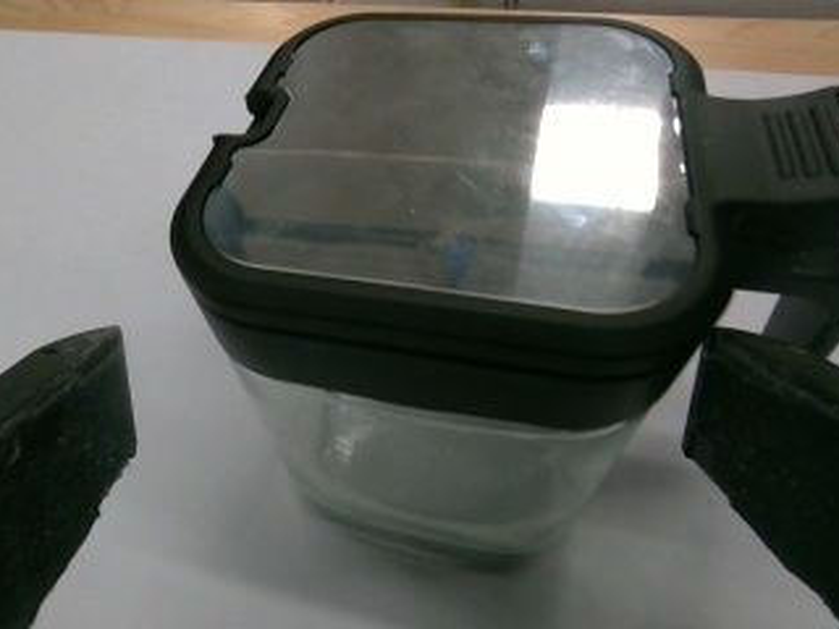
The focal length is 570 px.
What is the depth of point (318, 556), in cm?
13.4
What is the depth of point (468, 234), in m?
0.075
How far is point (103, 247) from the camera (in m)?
0.206
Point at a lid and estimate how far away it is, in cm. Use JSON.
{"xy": [465, 166], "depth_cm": 8.3}
